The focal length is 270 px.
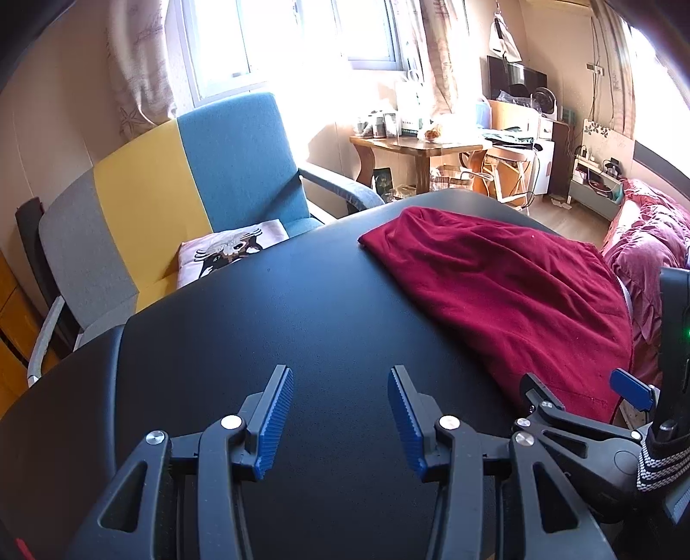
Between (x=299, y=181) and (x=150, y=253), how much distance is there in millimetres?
631

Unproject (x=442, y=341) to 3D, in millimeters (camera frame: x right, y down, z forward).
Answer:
(116, 47, 283)

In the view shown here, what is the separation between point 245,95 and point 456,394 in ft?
3.295

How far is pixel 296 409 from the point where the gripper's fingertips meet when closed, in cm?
15.2

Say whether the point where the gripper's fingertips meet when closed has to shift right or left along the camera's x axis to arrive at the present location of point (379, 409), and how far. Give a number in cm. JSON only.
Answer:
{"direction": "right", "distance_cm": 3.9}

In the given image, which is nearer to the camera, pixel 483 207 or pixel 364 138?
pixel 483 207

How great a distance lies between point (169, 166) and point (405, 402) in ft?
3.285

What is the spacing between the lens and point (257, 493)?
192mm

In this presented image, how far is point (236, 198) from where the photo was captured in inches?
32.69

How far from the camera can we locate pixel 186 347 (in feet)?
1.109

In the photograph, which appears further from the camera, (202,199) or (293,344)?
(202,199)

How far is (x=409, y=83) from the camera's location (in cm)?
95.9

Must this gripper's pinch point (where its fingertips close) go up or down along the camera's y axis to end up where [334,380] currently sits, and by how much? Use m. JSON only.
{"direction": "down", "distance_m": 0.050}

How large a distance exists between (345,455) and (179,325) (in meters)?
0.327

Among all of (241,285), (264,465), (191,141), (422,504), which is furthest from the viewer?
(191,141)

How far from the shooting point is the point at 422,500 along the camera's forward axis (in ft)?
0.558

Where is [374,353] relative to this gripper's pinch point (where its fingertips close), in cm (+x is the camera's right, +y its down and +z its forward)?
(3.8, 2.5, 15.6)

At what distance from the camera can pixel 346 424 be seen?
235 mm

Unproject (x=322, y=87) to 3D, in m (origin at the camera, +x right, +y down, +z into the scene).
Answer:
(-0.078, -0.970, 0.920)

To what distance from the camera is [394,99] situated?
1.008 meters

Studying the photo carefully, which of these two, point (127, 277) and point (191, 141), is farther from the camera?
point (127, 277)

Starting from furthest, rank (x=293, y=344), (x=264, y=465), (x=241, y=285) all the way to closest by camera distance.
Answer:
(x=241, y=285), (x=293, y=344), (x=264, y=465)

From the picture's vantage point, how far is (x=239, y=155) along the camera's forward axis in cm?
76.0

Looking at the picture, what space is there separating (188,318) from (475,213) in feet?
1.848

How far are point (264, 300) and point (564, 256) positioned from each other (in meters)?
0.494

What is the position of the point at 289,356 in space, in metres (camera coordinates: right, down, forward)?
(-0.059, 0.066, 0.302)

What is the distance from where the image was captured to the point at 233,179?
794 millimetres
